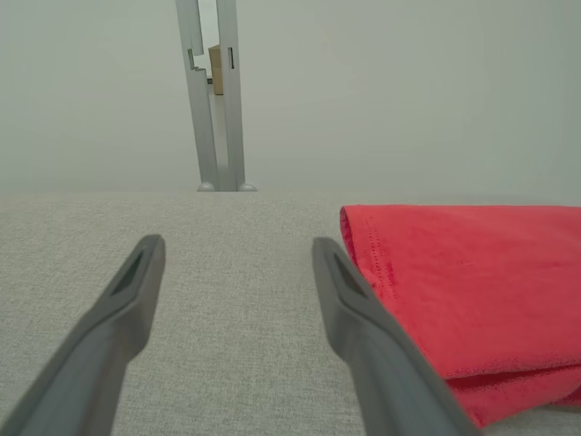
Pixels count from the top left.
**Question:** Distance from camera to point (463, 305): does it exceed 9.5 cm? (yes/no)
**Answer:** yes

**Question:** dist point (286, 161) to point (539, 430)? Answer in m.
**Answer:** The actual distance between point (286, 161) and point (539, 430) is close to 0.592 m.

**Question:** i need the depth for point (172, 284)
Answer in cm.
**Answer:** Measured from the camera, point (172, 284) is 29.5 cm away.

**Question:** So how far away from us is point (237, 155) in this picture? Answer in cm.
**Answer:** Along the camera's viewing axis, point (237, 155) is 74.2 cm out.

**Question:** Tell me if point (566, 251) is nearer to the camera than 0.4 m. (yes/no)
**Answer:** yes

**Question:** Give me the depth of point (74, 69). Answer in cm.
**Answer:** From the viewpoint of this photo, point (74, 69) is 64.2 cm away.

